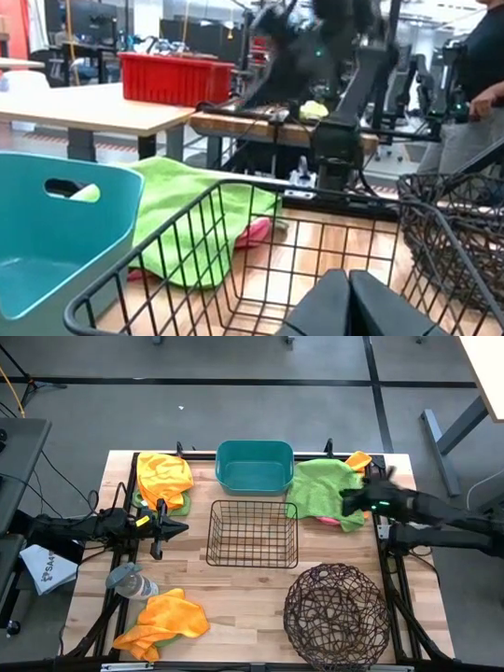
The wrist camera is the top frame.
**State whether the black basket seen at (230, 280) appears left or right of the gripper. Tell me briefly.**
Hmm, left.

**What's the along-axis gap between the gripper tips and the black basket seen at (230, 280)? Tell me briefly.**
341 millimetres forward.

